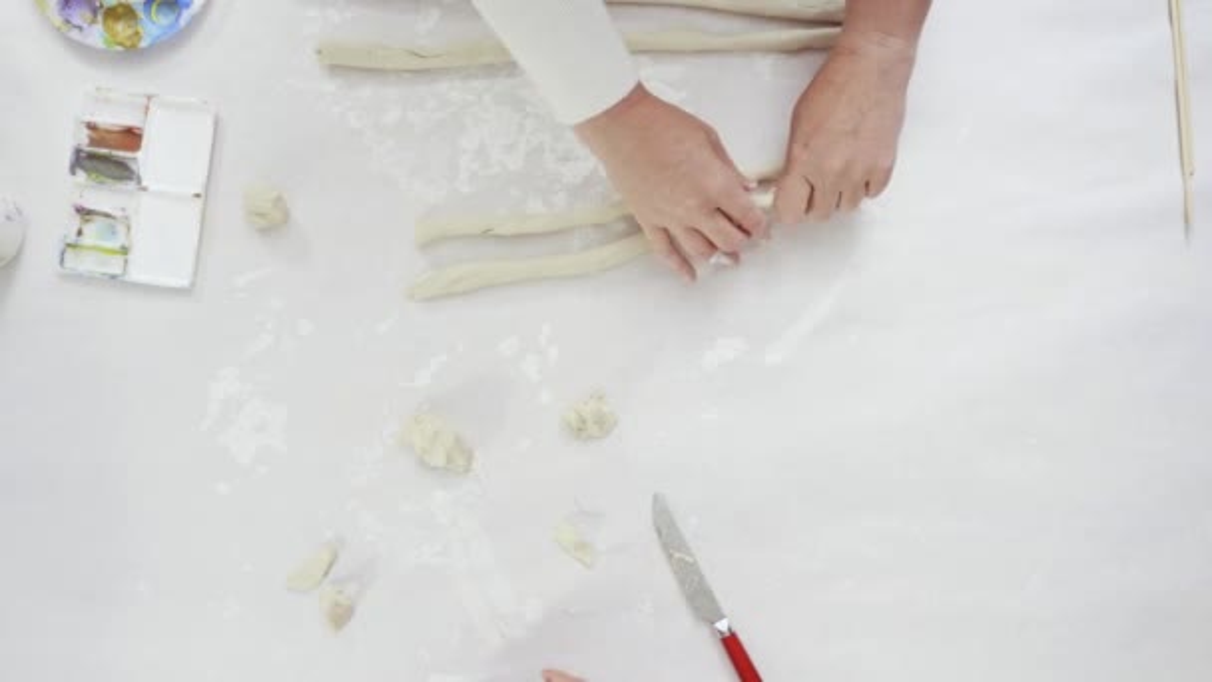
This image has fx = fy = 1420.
Camera-to-pixel column 351, row 411 range? Tell me briefly. Depth: 41.7 inches.
The white palette tray at pixel column 138, row 188 and the white dough at pixel column 632, row 42: distance? Tell me briefly. Approximately 15.2 inches.
From this vantage point, how far off is the white palette tray at pixel column 138, row 188? Answer in a sentence. The white palette tray at pixel column 138, row 188 sits about 42.0 inches away.
Q: distance between pixel column 302, row 208 and the metal knife blade at pixel column 684, row 563? Tell me briefly. Around 15.3 inches, point to point.
How far away from the viewer does the metal knife blade at pixel column 684, row 563 sit? Answer in a sentence. Its depth is about 40.7 inches.
